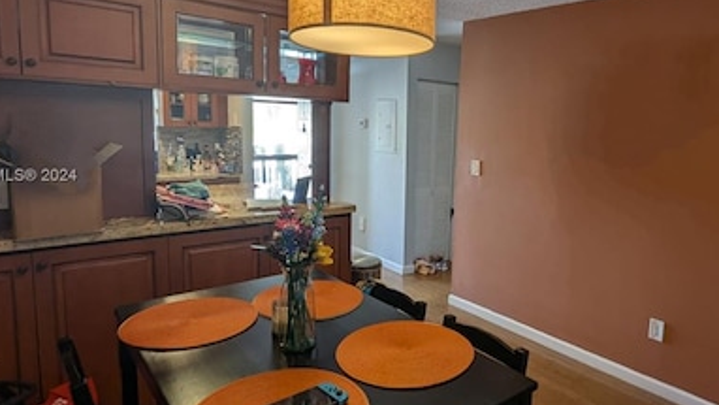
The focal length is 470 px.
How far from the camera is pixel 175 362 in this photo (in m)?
1.46

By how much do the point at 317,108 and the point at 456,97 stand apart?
2052 mm

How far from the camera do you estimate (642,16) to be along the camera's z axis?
2.31 metres

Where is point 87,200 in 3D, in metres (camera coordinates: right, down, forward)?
(-1.13, -0.02, 2.25)

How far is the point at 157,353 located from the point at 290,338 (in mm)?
381

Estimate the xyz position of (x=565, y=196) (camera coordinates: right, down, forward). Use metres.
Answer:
(1.33, -0.04, 2.84)

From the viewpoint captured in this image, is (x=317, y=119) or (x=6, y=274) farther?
(x=317, y=119)

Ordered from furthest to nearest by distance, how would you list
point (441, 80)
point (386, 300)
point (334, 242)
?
1. point (441, 80)
2. point (334, 242)
3. point (386, 300)

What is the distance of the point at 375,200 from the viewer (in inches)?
191

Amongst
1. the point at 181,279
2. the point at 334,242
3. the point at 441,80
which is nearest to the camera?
the point at 181,279

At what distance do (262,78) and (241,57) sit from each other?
0.50 feet

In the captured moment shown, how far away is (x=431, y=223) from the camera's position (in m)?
4.70

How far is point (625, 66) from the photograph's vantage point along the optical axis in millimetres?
2415

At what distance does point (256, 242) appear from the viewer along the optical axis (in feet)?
8.68

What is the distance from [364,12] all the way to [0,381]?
2.01 m

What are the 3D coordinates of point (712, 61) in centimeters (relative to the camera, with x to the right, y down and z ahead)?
(176, -70, 205)

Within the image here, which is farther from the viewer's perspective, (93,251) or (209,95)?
(209,95)

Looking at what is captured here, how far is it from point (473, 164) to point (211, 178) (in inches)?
70.6

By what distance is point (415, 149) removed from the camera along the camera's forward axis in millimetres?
4395

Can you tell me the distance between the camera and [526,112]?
9.93ft

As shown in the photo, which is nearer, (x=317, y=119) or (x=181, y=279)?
(x=181, y=279)

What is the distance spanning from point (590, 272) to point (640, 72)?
1.22 meters

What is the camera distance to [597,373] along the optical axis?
269 centimetres
